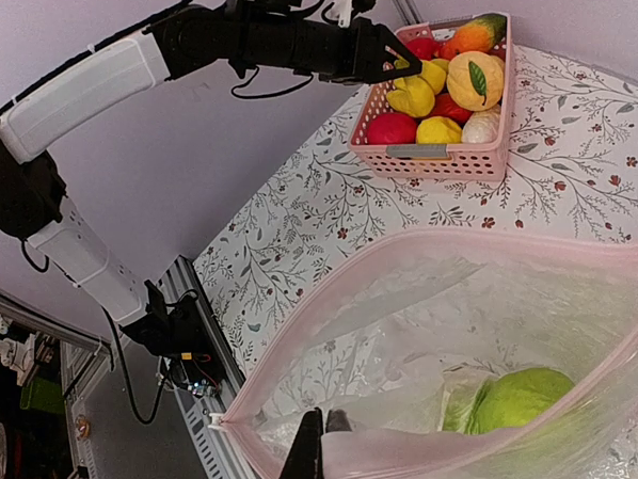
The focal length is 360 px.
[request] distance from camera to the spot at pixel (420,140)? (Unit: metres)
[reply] Seen from the camera, the spot at pixel (420,140) lies at a depth of 0.442 metres.
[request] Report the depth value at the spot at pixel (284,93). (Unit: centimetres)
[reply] The distance between the lens and the spot at pixel (284,93) is 64.7 centimetres.
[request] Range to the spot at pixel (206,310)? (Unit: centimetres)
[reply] The range from the camera to the spot at pixel (206,310) is 59.8 centimetres.
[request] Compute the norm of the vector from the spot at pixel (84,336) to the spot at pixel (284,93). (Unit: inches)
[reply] The distance from the spot at pixel (84,336) to the spot at pixel (284,93) is 26.5 inches.
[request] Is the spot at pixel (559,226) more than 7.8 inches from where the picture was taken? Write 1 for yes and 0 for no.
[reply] 1
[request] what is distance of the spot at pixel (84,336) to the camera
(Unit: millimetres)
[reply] The camera is separated from the spot at pixel (84,336) by 679 millimetres.
